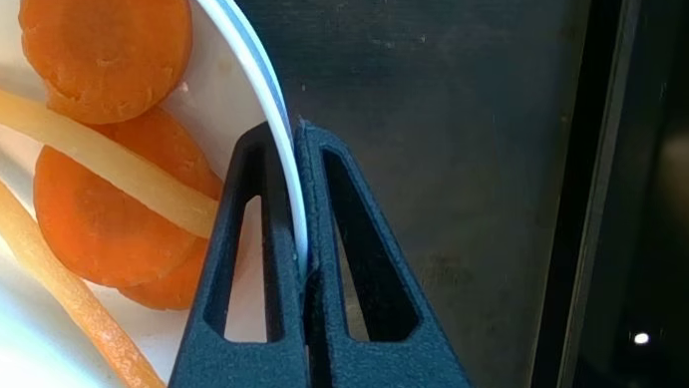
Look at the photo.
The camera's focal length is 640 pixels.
The point at (495, 167) is at a depth of 18.7 cm.
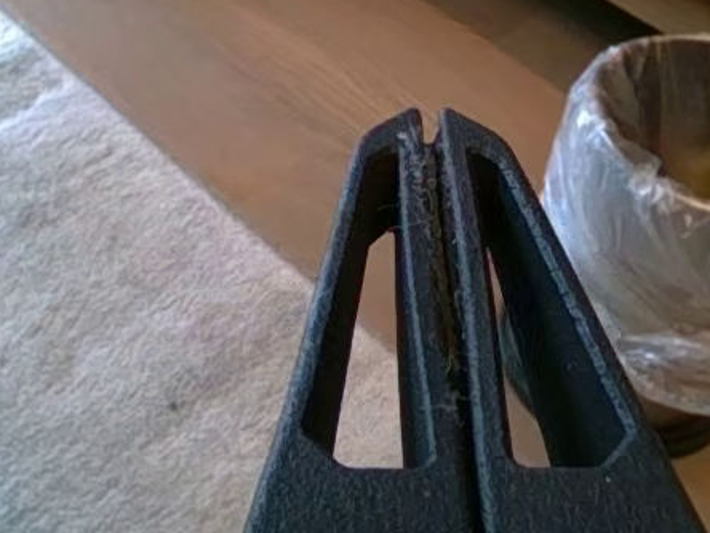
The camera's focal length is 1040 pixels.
The point at (339, 56) is at a depth of 125.4 cm.
